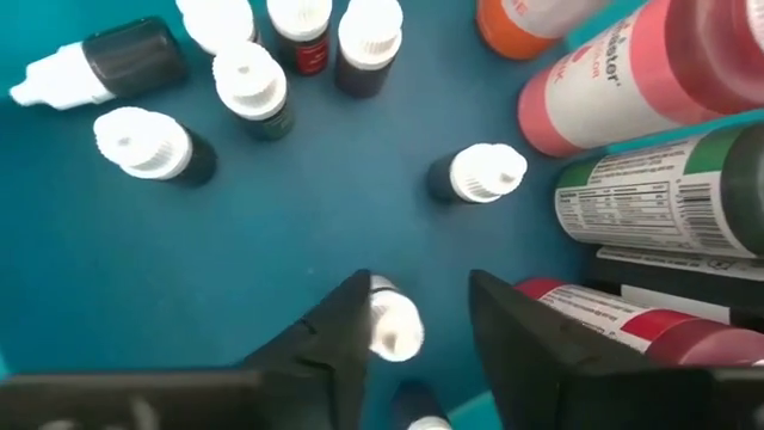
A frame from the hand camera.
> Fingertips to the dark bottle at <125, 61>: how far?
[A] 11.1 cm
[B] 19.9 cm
A
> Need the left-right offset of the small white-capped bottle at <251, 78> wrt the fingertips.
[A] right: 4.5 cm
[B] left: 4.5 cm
B
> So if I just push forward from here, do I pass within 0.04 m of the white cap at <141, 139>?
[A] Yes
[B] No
B
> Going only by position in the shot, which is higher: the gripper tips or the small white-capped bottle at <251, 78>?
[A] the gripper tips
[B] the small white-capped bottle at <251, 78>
B
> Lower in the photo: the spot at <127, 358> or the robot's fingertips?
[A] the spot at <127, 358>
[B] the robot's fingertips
A
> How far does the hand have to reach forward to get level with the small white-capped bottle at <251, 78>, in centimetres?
1.3 cm
